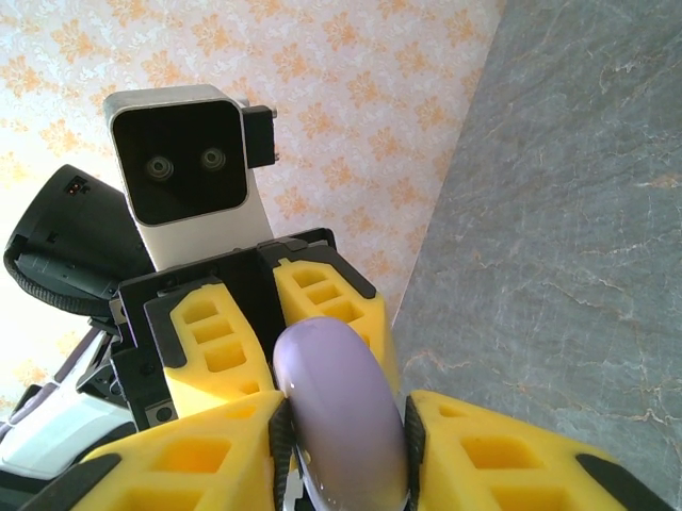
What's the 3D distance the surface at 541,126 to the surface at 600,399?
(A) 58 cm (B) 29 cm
B
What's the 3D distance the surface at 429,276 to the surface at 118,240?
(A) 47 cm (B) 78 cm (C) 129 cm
A
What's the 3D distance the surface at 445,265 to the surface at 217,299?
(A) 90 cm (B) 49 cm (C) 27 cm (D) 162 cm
B
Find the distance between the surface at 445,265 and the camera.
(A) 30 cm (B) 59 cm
B
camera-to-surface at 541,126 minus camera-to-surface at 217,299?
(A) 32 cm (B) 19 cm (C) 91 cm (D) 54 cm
A
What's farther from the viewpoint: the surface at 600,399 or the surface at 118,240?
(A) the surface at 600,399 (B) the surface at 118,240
A
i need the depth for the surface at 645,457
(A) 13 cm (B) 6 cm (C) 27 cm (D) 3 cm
C
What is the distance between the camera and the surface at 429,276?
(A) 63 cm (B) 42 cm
A
